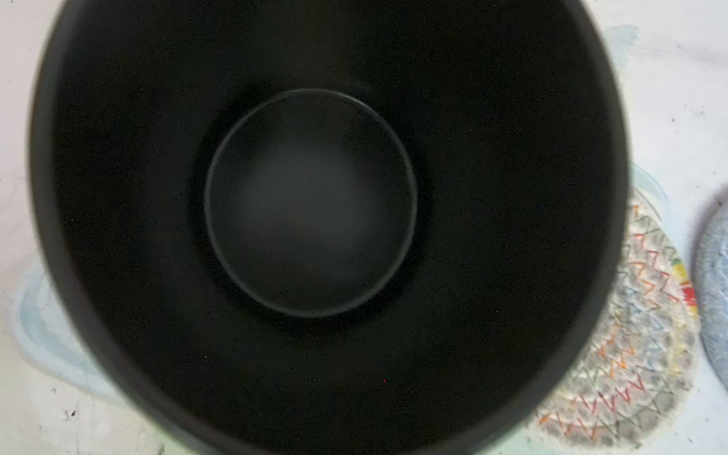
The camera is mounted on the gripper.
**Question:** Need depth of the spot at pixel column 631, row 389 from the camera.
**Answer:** 7.7 in

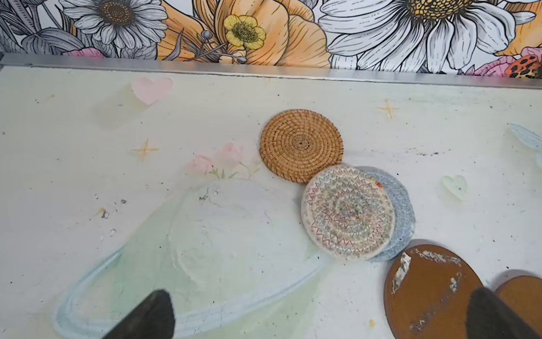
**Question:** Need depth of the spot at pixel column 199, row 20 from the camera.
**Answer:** 18.3 in

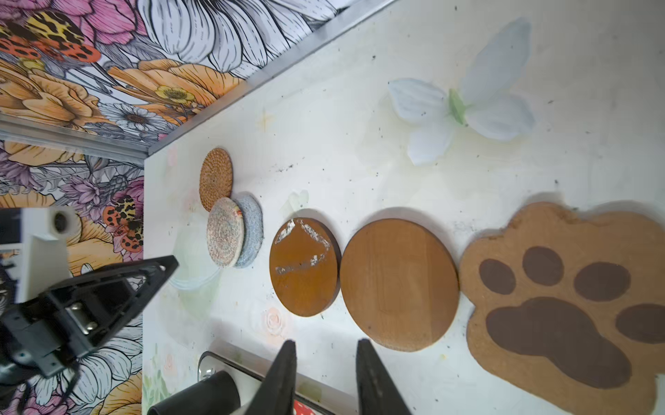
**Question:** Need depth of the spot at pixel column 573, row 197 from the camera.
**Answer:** 6.0 in

